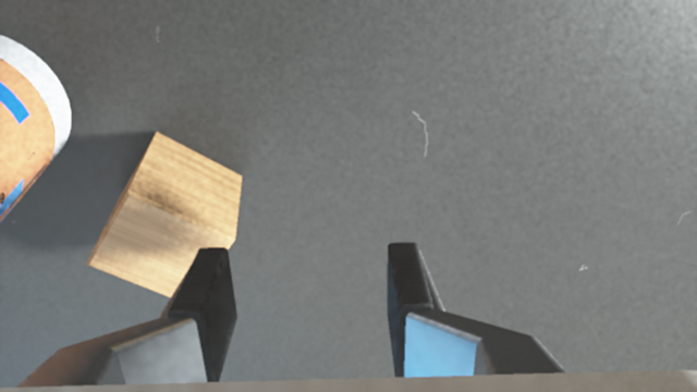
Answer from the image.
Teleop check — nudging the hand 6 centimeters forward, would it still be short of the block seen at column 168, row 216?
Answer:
No
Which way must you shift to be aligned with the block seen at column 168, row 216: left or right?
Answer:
left
